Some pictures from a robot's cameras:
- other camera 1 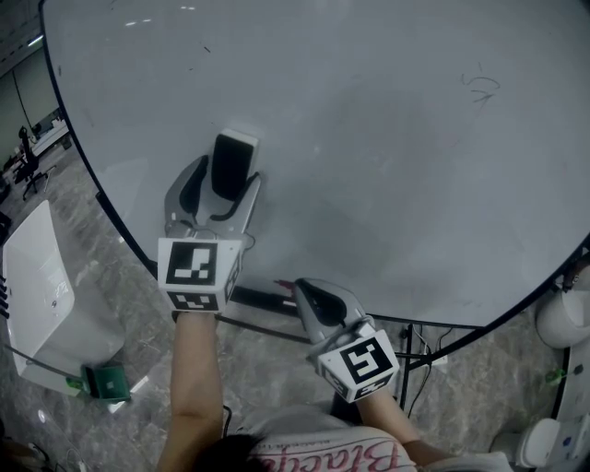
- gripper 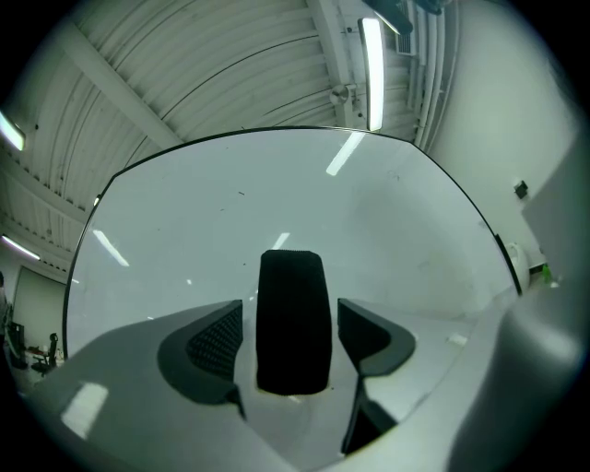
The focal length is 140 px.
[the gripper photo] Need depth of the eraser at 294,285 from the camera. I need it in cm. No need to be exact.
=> 10 cm
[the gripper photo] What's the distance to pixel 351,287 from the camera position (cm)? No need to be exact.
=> 12 cm
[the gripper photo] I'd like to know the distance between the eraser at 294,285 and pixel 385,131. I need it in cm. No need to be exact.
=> 239 cm
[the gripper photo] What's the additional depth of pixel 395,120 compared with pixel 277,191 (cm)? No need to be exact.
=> 116 cm
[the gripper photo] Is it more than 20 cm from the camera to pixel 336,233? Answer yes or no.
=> no
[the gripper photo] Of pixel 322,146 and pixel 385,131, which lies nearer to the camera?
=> pixel 322,146
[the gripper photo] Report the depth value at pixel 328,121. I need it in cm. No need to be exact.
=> 124 cm
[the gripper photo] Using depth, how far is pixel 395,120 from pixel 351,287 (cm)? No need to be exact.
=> 245 cm
